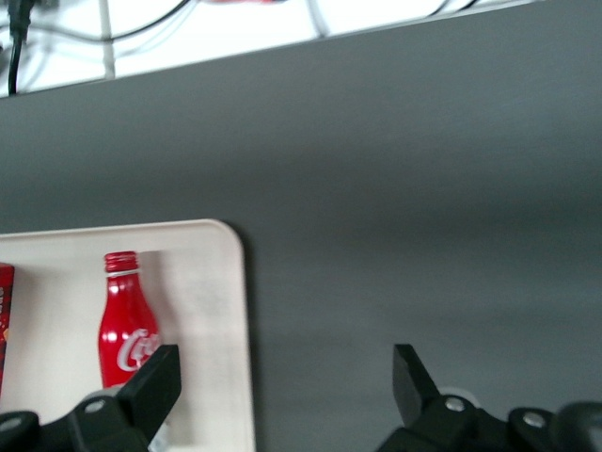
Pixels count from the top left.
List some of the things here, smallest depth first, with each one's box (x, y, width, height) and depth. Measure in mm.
- red Coca-Cola bottle: [98, 251, 63, 137], 312 mm
- white tray: [0, 220, 255, 232], 347 mm
- red box: [0, 263, 14, 130], 370 mm

